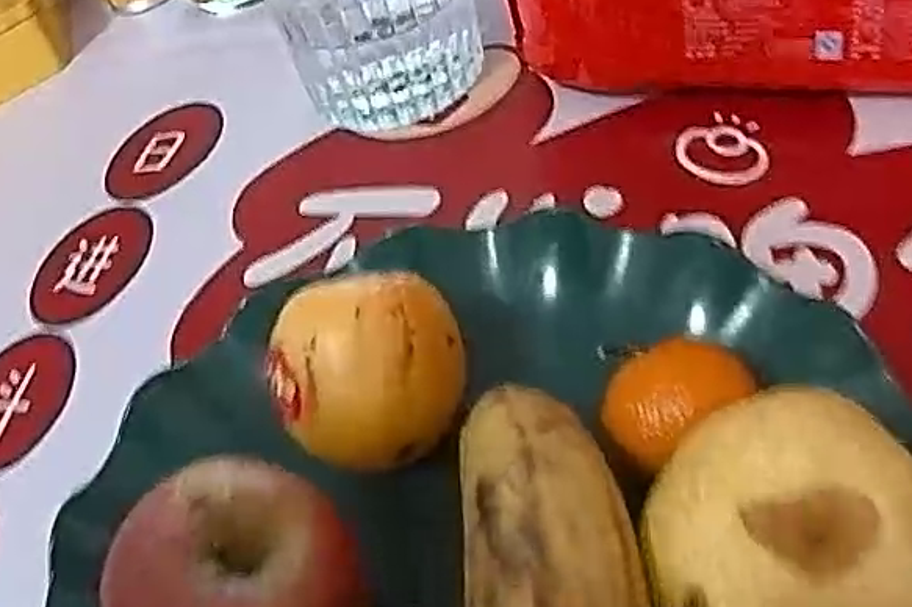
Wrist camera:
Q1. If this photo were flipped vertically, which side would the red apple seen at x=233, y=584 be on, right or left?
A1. left

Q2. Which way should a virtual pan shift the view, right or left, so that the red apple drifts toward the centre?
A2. left

